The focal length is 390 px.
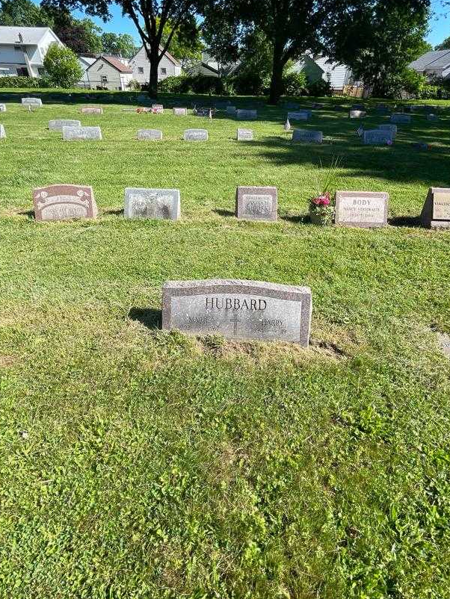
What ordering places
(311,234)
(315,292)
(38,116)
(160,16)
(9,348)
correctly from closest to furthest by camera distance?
(9,348) < (315,292) < (311,234) < (38,116) < (160,16)

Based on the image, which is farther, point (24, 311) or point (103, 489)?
point (24, 311)

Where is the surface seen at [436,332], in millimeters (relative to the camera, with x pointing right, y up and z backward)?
(2241, -349, -4175)

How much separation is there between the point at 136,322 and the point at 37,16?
92.6m

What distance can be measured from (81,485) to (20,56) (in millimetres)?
79763

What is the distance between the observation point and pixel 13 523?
2.32 m

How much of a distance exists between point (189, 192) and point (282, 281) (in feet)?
14.8

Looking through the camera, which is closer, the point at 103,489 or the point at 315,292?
the point at 103,489

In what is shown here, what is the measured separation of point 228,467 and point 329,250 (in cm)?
429

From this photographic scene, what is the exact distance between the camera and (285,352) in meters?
3.79

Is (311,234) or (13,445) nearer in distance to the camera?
(13,445)

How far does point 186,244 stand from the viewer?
20.4ft

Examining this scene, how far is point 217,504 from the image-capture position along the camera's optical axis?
2.46 meters

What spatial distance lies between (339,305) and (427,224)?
377cm

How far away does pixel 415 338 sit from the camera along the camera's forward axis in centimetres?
406

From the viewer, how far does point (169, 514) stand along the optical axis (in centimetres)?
239

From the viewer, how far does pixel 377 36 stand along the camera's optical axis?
29.8 m

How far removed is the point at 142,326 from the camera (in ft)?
13.7

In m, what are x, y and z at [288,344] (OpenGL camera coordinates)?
(0.63, -0.44, -3.89)

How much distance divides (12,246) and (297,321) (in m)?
4.71

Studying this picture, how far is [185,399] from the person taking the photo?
10.6 ft

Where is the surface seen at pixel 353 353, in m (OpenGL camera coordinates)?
(1.24, -0.52, -3.81)

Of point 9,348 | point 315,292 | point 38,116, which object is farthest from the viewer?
point 38,116
